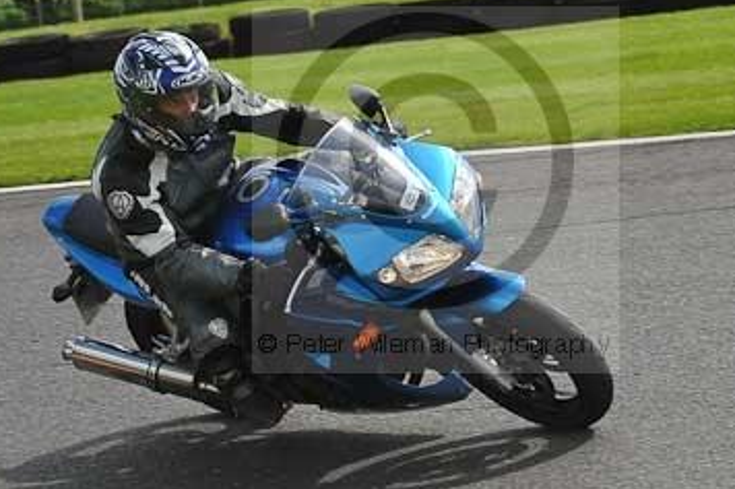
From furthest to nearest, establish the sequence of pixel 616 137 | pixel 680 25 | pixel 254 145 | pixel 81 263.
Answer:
pixel 680 25
pixel 254 145
pixel 616 137
pixel 81 263

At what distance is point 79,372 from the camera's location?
26.7ft

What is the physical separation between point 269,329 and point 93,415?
146cm

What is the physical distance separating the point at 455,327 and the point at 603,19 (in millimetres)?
20356

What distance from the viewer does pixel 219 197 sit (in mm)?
6533

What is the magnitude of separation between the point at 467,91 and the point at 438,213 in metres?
12.9

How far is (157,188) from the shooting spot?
6.62m

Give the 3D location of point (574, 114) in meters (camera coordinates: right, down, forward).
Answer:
(1.85, -1.16, 15.07)

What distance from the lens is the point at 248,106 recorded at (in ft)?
22.1

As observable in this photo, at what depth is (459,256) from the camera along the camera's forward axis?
5.89 metres

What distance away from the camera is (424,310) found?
5992 millimetres

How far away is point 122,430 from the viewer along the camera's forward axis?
7.25m

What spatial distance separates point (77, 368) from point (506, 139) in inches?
289

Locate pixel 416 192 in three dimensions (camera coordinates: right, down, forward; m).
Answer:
(0.17, -0.18, 5.92)

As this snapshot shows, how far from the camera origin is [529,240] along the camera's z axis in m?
10.1

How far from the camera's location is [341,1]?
1441 inches

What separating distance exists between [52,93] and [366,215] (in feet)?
59.5

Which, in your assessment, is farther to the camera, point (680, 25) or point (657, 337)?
point (680, 25)

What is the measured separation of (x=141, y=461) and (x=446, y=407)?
1.25 metres

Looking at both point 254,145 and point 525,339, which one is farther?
point 254,145

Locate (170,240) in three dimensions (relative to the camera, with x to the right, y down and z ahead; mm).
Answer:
(-739, -16, 6436)

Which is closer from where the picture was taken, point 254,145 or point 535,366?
point 535,366

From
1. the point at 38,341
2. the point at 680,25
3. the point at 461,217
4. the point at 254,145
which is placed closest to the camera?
the point at 461,217
